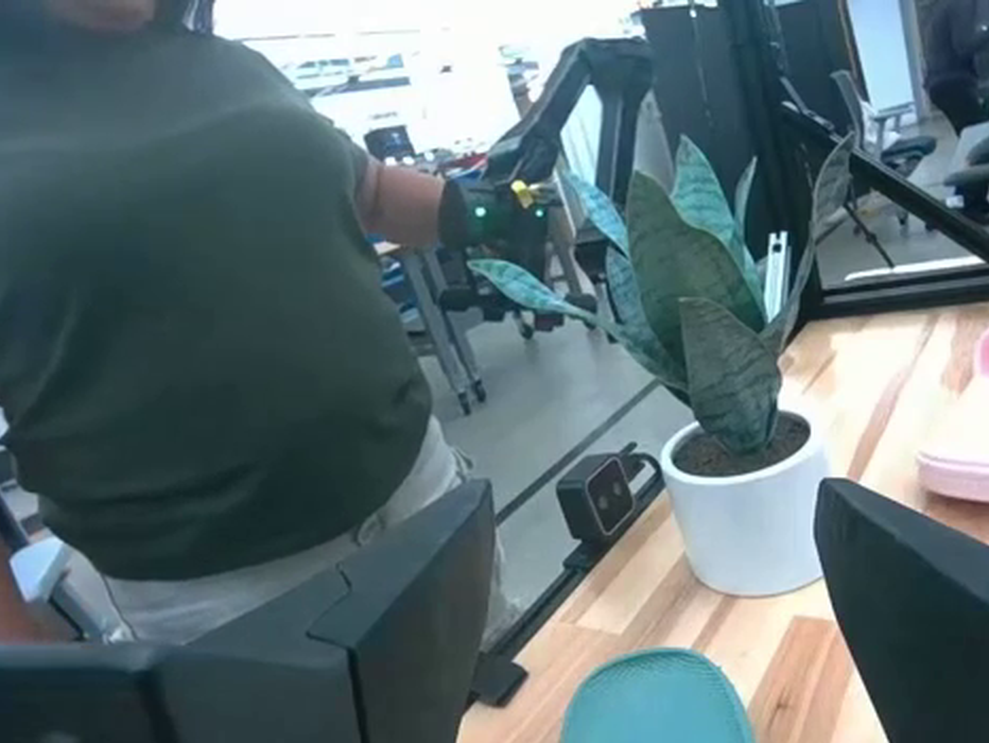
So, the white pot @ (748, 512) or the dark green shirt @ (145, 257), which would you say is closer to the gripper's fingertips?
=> The white pot.
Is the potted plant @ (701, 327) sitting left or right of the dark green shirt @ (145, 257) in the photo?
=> Right.
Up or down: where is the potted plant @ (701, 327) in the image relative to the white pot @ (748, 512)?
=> Up.
